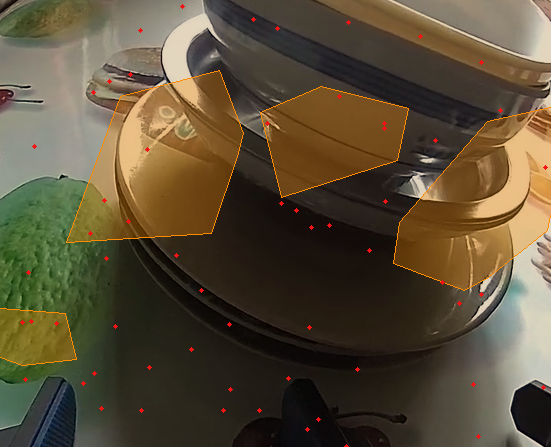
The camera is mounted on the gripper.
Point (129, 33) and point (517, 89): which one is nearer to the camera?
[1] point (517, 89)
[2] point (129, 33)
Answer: 1
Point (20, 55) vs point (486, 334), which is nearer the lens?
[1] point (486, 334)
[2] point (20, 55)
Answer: 1
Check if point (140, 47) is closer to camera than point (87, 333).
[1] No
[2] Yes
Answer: 1
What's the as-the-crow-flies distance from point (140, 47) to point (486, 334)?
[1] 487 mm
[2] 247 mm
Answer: 2
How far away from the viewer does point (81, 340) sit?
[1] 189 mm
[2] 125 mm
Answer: 2
